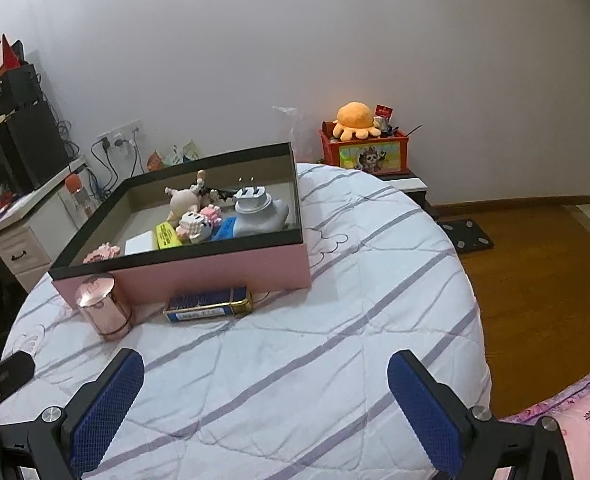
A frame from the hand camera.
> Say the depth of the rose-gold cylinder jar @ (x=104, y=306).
Roughly 8.3 in.
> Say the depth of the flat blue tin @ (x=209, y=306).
Roughly 9.2 in.
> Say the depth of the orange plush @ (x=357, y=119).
Roughly 41.3 in.
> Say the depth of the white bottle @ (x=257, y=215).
Roughly 11.3 in.
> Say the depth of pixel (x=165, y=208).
Roughly 16.7 in.
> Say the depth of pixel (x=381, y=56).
Roughly 41.7 in.
